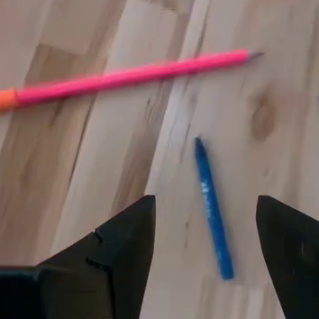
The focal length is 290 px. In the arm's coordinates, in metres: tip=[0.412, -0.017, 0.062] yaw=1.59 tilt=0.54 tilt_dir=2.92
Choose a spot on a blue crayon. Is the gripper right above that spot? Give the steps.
Blue crayon: pixel (213, 208)
Going straight down, the gripper lands at: (184, 210)
Offset right in the image ≈ 0.017 m
Offset up in the image ≈ 0.001 m
Image right, in the arm's axes = (cos(yaw), sin(yaw)) = (cos(1.59), sin(1.59)) = (-0.019, 1.000)
Image up, in the arm's axes = (-sin(yaw), cos(yaw)) = (-1.000, -0.019)
Move = offset right × image right + offset up × image up = 0.017 × (-0.019, 1.000) + 0.001 × (-1.000, -0.019) = (-0.001, 0.017) m
Goal = tip + move = (0.412, -0.017) + (-0.001, 0.017) = (0.411, 0.000) m
Length of the move = √((-0.001)² + 0.017²) = 0.017 m
Lined up (within 0.02 m)? 0.017 < 0.02, so yes
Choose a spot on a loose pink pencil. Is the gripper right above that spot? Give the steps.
Loose pink pencil: pixel (111, 80)
Going straight down, the gripper lands at: (184, 210)
Offset right in the image ≈ -0.047 m
Offset up in the image ≈ 0.079 m
Image right, in the arm's axes = (cos(yaw), sin(yaw)) = (cos(1.59), sin(1.59)) = (-0.019, 1.000)
Image up, in the arm's axes = (-sin(yaw), cos(yaw)) = (-1.000, -0.019)
Move = offset right × image right + offset up × image up = -0.047 × (-0.019, 1.000) + 0.079 × (-1.000, -0.019) = (-0.078, -0.049) m
Goal = tip + move = (0.412, -0.017) + (-0.078, -0.049) = (0.334, -0.066) m
Length of the move = √((-0.078)² + (-0.049)²) = 0.092 m
Lined up (within 0.02 m)? 0.092 ≥ 0.02, so no
